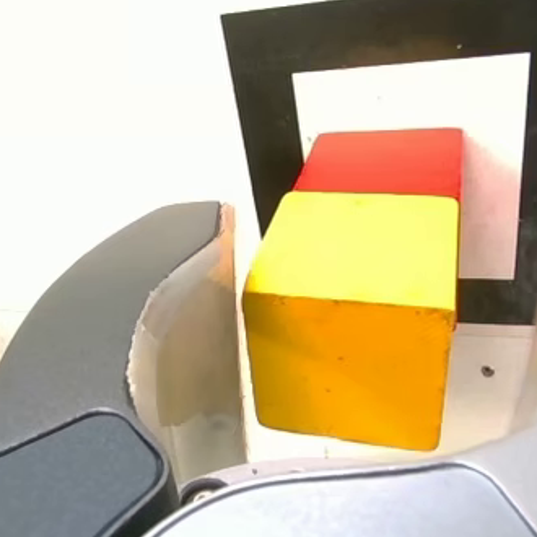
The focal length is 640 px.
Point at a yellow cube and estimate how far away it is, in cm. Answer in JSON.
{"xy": [350, 292], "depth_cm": 11.7}
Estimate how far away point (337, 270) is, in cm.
12.3
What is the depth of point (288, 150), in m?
0.193
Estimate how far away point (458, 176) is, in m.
0.151
